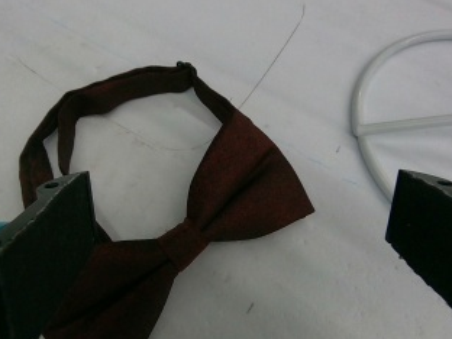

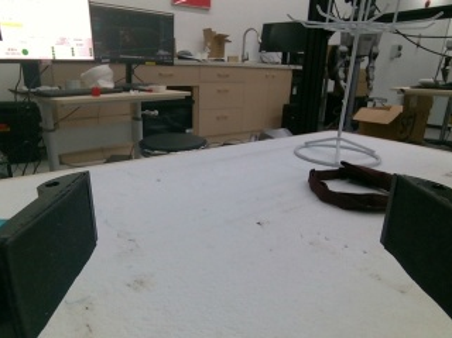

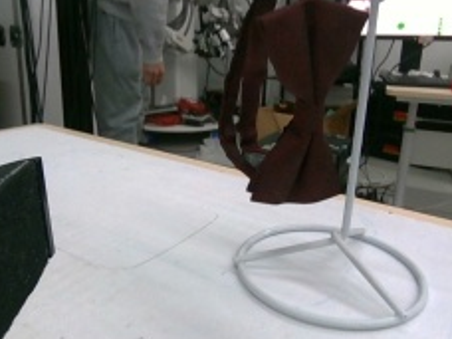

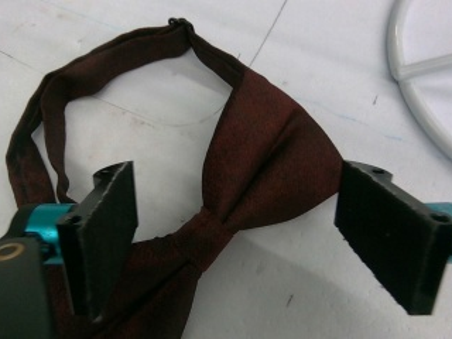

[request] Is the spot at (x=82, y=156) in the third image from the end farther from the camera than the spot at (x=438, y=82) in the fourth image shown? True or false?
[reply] True.
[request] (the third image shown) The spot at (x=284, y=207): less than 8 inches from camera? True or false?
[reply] False.
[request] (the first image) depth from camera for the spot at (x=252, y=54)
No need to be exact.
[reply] ~7 inches.
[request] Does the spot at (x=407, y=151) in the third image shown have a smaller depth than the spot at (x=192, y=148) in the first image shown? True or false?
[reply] False.
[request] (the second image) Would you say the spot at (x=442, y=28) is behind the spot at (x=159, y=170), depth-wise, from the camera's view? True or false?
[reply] True.
